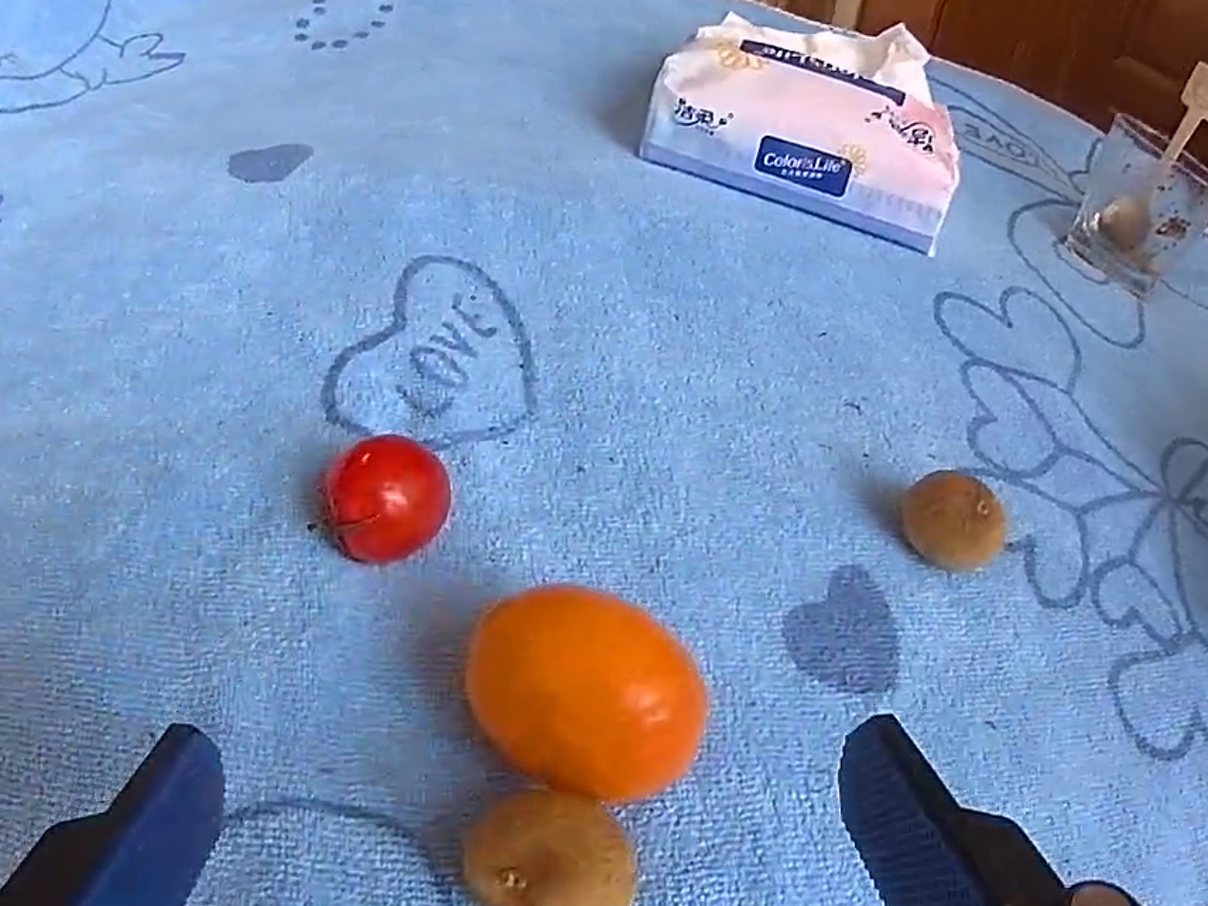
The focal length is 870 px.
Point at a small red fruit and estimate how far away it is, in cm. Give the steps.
Position in the image: (385, 496)
Edge pixels: (331, 534), (439, 462)
Size in the image = √((439 - 331)² + (534 - 462)²) = 130 px
True size ≈ 2.7 cm
Distance = focal length · true size / size in the image = 870 · 2.7 / 130 = 18.1 cm
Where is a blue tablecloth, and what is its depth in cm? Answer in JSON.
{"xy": [3, 437], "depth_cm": 19.1}
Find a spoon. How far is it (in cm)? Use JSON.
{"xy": [1140, 218], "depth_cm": 33.4}
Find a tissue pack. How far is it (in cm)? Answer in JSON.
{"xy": [801, 133], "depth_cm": 30.6}
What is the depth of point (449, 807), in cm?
15.0
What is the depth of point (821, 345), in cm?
26.5
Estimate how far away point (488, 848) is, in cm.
13.1
